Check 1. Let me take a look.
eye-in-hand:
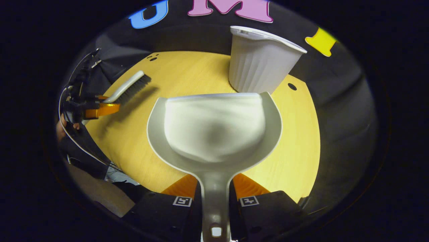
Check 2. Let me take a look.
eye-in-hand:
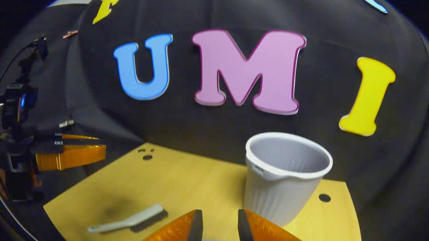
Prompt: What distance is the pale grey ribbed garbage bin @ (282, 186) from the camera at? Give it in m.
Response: about 0.279 m

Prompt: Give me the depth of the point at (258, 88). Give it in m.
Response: about 0.482 m

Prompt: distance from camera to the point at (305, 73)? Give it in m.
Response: about 0.398 m

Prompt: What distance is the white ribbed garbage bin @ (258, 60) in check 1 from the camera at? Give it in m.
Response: about 0.188 m

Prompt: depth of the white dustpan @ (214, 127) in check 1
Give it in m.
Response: about 0.175 m

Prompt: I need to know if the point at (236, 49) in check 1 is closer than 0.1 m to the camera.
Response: no

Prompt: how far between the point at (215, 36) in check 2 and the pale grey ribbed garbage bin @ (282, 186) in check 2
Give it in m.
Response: about 0.497 m

